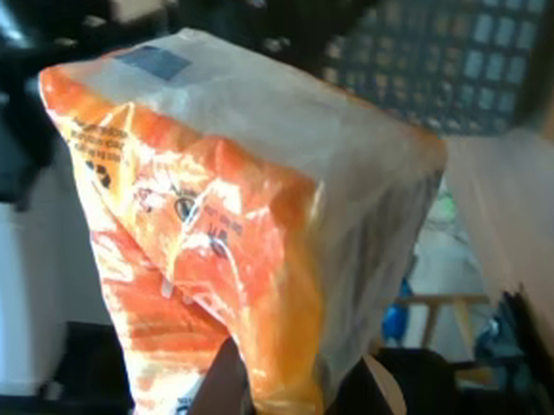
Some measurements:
What width must the gripper clear to close on the orange pack at <258, 184> in meters? No need to be exact.
Approximately 0.05 meters
How far off is the orange pack at <258, 184> from whoever took this picture in meters? No need to be exact.
Approximately 0.07 meters
